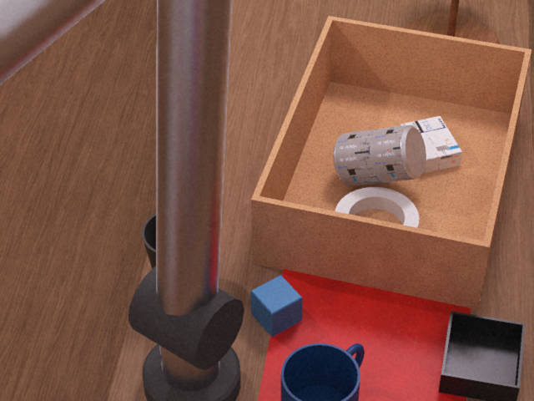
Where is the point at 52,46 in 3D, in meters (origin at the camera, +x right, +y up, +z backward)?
(-0.543, 0.389, -3.001)

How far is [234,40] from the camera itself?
191.7 centimetres

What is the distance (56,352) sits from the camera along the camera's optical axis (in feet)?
7.592

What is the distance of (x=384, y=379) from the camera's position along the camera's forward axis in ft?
4.715

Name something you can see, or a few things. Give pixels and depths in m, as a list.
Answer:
- block (276, 306): 1.460 m
- mug (322, 373): 1.410 m

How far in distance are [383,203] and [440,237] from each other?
0.652ft

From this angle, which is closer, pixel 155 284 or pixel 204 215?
pixel 204 215

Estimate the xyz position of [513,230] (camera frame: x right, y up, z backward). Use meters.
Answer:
(0.335, -0.041, -1.614)

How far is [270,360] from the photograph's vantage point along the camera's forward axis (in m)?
1.459

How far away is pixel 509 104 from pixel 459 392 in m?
0.531

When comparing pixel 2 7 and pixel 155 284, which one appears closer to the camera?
pixel 2 7

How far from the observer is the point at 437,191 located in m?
1.665

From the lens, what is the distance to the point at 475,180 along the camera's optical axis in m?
1.681

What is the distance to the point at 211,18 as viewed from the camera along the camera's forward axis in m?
1.062

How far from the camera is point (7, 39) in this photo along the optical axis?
87.4cm

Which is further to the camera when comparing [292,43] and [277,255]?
[292,43]

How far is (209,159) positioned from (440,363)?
46.2 cm

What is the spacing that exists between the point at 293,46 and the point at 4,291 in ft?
2.922
